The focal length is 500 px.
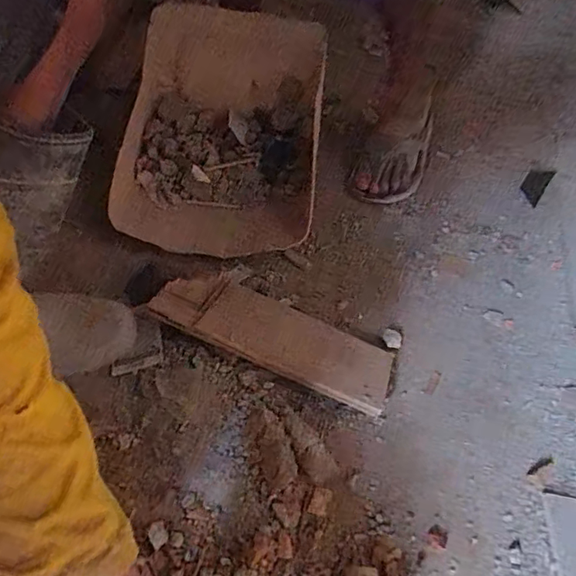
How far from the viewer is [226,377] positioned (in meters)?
0.553

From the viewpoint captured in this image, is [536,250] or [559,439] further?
[536,250]

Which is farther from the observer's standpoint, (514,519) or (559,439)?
(559,439)

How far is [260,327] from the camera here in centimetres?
59.0

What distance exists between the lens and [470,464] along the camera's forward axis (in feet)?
1.780

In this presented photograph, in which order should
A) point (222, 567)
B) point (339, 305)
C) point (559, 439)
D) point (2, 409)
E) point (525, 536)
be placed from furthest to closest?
point (339, 305)
point (559, 439)
point (525, 536)
point (222, 567)
point (2, 409)

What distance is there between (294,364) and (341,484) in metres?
0.128

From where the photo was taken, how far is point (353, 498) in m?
0.499

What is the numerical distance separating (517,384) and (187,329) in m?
0.396

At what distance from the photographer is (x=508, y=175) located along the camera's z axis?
0.911 m

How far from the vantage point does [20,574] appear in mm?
270

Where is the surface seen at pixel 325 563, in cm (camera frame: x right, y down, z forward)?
(3.4, 24.6, 46.0)

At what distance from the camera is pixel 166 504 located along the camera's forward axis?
47.3 centimetres

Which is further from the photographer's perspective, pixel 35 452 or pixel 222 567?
pixel 222 567

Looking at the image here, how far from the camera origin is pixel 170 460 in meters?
0.502

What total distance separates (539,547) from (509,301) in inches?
12.66

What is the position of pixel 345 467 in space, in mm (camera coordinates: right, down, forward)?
(58, 180, 515)

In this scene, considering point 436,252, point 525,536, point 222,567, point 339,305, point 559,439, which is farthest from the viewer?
point 436,252

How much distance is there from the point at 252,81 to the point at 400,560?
70.7 centimetres

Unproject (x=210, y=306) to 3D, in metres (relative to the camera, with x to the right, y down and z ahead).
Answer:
(-0.093, 0.022, 0.596)

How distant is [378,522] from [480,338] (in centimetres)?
27.9

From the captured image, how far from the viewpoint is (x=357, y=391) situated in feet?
1.813

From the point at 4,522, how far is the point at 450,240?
675mm
